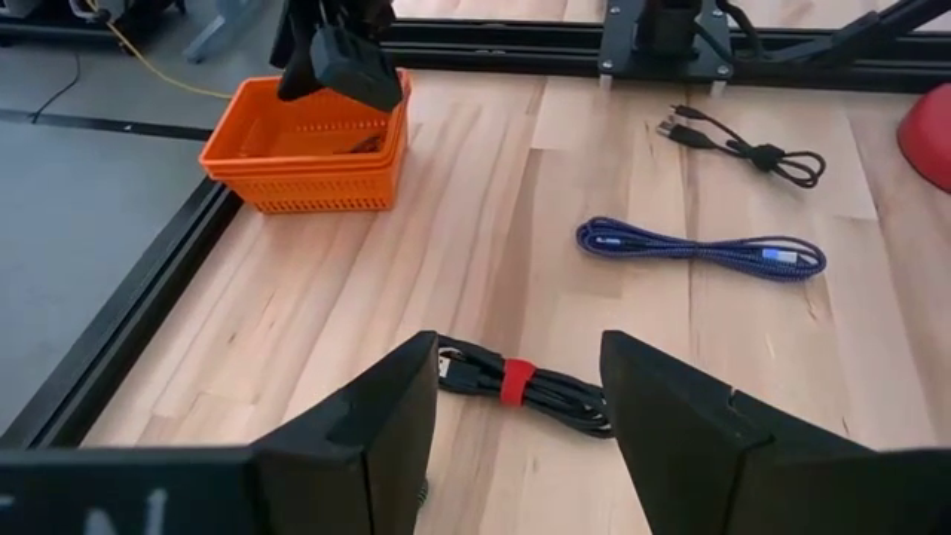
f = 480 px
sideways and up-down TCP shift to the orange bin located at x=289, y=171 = 6.2in left; 0.1in up
